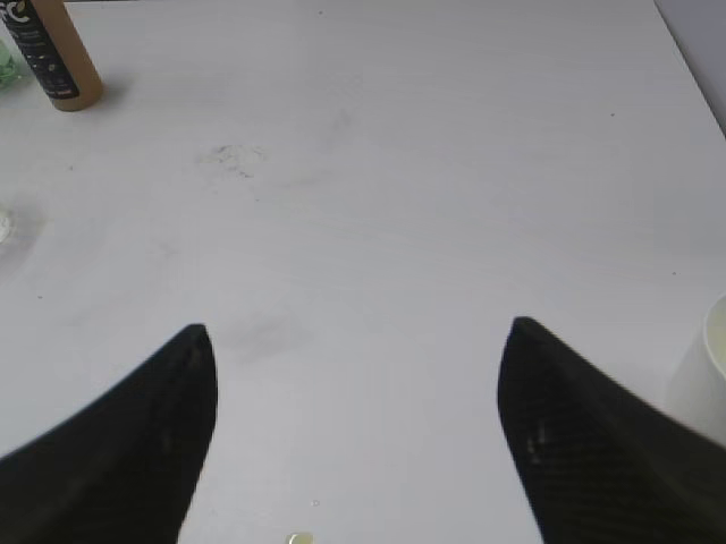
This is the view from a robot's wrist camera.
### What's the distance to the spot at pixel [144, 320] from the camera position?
38.1cm

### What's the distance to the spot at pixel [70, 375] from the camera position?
35.7cm

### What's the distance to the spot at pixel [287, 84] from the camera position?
54.0cm

